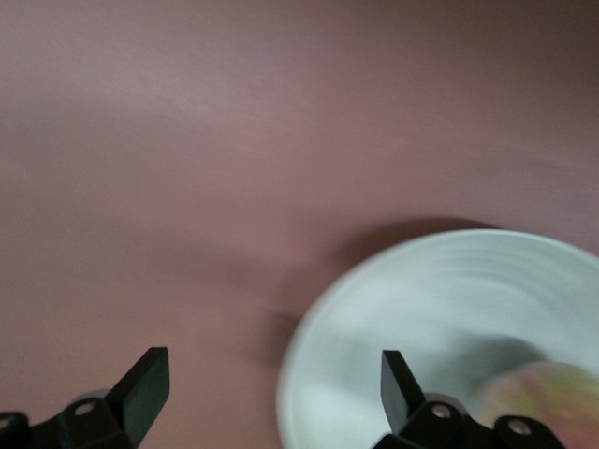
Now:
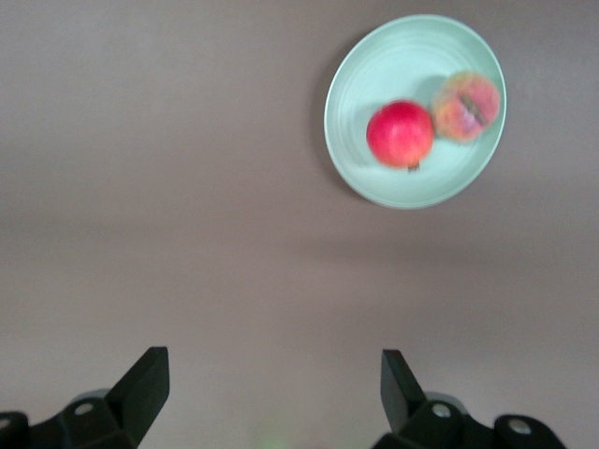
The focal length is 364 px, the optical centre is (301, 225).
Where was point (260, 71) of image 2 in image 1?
[206, 240]
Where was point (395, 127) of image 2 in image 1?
out of view
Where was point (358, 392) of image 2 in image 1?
out of view
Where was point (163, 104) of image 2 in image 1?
[29, 250]
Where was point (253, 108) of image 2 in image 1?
[180, 296]
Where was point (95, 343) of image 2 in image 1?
out of view
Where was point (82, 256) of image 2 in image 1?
out of view
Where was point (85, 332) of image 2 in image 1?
out of view
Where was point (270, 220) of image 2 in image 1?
out of view
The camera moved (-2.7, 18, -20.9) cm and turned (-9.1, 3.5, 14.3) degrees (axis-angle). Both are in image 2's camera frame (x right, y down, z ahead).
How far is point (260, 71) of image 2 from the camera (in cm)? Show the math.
In image 1: (206, 240)
Lens distortion: small
With the camera's turn undone = (206, 240) rotated by (9.1, -3.5, -14.3) degrees = (181, 209)
Disparity in y = 209 - 71 = 138 px
Pixels from centre = 209 - 225 = -16 px
Depth = (focal length * move down - pixels from centre * move ahead) / disparity = (364 * 18 - (-16) * (-20.9)) / 138 = (6552 - 334.4) / 138 = 6217.6 / 138 = 45.1 cm
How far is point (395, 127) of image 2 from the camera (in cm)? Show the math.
In image 1: out of view, so can't triangulate
Depth: about 39.6 cm
